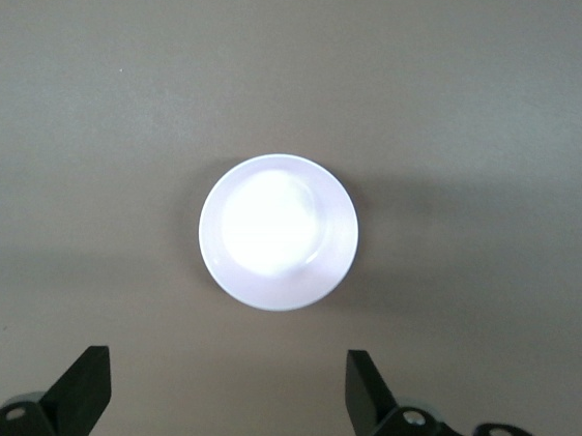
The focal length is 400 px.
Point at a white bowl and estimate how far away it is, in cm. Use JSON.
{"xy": [279, 226], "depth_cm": 34.4}
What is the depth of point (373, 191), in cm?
33.9
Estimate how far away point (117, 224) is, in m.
0.35
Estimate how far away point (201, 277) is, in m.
0.36
